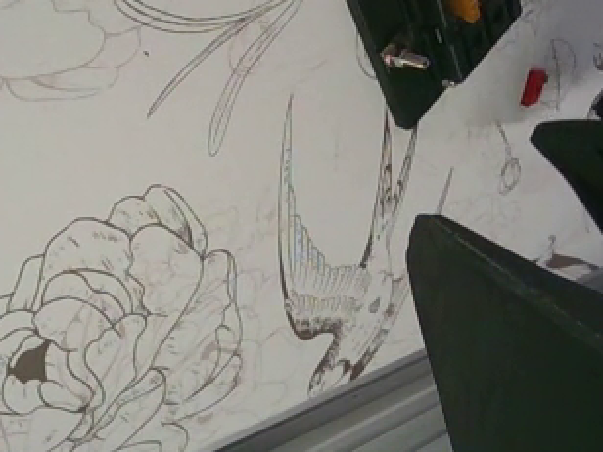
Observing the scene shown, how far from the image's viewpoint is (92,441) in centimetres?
28.6

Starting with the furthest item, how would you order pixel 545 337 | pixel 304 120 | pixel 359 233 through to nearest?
pixel 359 233 → pixel 304 120 → pixel 545 337

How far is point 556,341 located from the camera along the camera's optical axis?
0.317ft

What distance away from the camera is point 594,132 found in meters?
0.37

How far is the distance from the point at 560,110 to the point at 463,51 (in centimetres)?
15.4

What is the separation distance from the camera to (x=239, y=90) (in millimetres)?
263

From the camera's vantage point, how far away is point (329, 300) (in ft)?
1.18

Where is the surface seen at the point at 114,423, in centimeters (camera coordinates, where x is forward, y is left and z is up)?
(29.1, 7.1, -7.4)

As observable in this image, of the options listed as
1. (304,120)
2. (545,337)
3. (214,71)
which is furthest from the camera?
(304,120)

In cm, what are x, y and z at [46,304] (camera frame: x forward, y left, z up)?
(24.3, 8.2, -2.5)

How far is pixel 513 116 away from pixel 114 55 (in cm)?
25.1

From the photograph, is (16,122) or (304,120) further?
(304,120)

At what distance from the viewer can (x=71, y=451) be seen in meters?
0.28

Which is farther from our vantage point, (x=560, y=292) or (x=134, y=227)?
(x=134, y=227)

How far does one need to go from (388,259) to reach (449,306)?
0.808 ft

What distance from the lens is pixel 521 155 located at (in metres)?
0.43

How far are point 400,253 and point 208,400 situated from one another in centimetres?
12.1

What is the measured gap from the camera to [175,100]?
0.24m

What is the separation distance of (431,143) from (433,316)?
0.758 ft

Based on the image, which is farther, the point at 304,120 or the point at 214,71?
the point at 304,120

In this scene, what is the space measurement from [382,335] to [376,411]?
0.05 metres

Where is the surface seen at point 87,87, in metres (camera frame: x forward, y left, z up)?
(0.218, 0.063, 0.041)

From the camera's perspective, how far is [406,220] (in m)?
0.38
